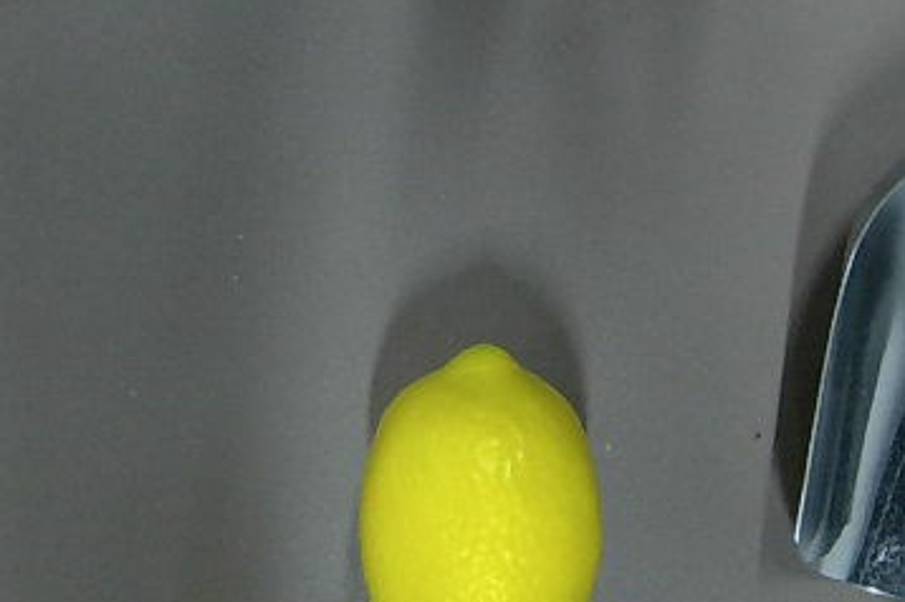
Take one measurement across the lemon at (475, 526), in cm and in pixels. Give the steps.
True span ~ 6.2 cm
Edges: (360, 526), (600, 526)
Apparent span = 600 - 360 = 240 px
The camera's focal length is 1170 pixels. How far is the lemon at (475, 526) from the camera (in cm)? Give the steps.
Depth = focal length * true span / apparent span = 1170 * 6.2 / 240 = 30.2 cm
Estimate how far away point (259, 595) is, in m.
0.343
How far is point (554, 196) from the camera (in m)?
0.351
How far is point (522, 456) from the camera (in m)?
0.292
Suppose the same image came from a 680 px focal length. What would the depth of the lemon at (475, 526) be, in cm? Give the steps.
Depth = focal length * true span / apparent span = 680 * 6.2 / 240 = 17.6 cm
